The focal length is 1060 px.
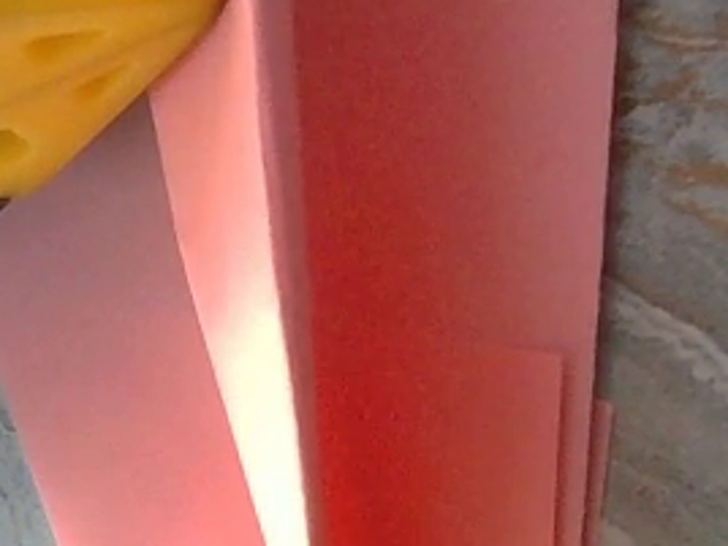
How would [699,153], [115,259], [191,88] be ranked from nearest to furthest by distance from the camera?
[699,153] → [191,88] → [115,259]

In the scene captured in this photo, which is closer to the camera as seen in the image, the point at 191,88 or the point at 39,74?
the point at 39,74

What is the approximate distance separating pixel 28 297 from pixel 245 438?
50 mm

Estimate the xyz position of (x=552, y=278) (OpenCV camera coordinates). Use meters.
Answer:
(0.014, 0.001, 0.082)

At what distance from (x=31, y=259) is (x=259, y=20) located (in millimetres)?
64

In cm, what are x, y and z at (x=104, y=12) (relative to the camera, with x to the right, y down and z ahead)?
(-1.9, -1.8, 7.6)

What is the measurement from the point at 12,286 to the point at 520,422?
0.09 meters

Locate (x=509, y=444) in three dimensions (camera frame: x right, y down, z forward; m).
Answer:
(0.011, 0.014, 0.084)

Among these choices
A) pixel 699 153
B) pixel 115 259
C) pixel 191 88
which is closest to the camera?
pixel 699 153

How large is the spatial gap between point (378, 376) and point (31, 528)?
0.257 ft

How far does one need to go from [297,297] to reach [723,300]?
0.04 metres

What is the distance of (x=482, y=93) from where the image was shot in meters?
0.09

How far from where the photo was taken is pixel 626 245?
3.12 inches

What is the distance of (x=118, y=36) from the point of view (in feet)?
0.26

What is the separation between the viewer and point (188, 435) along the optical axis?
0.384ft

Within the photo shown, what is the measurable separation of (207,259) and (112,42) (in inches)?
1.36

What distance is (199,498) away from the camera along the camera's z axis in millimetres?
115

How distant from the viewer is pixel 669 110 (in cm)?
7.7

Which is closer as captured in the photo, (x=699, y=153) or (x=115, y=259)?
(x=699, y=153)

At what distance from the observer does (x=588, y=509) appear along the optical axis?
8.1cm

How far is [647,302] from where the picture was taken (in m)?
0.08

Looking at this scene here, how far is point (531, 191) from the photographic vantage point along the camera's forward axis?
0.08m
